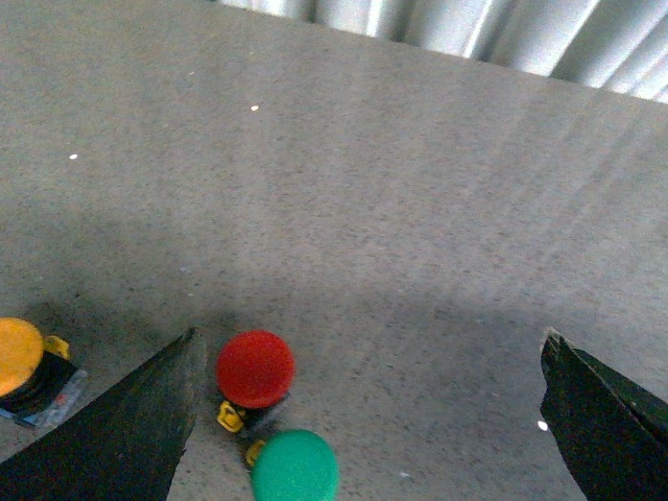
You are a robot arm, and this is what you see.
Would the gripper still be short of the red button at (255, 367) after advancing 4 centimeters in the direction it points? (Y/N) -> Y.
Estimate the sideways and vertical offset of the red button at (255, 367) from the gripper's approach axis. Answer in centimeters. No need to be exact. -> left by 5, down by 7
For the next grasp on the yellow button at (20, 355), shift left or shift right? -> left
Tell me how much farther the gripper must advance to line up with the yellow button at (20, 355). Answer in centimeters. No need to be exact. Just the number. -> 6
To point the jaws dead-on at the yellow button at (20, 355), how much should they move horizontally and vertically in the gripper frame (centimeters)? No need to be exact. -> left by 15, down by 6
